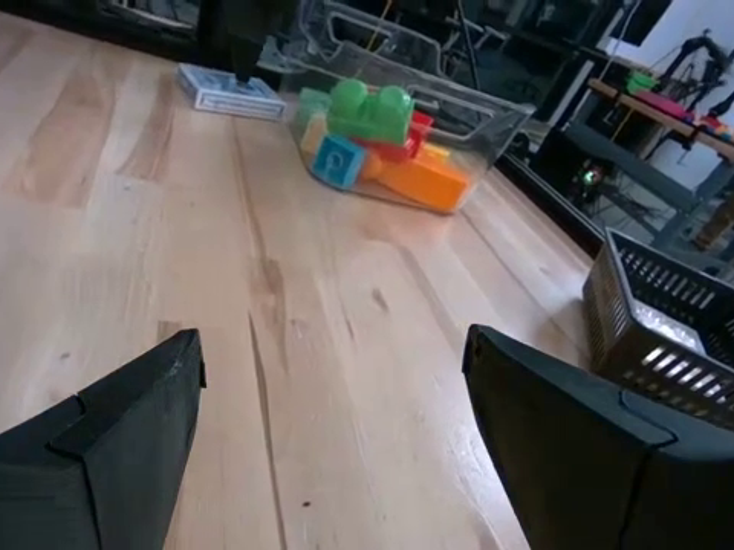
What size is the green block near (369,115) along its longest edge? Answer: Judging from the image, the green block near (369,115) is about 6.3cm long.
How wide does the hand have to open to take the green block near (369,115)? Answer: In reality, the green block near (369,115) is 3.4cm wide.
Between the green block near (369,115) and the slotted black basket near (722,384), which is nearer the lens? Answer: Comparing the slotted black basket near (722,384) with the green block near (369,115), the nearer to the camera is the slotted black basket.
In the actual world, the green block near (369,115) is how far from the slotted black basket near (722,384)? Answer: Between the green block near (369,115) and the slotted black basket near (722,384), the distance is 27.7cm.
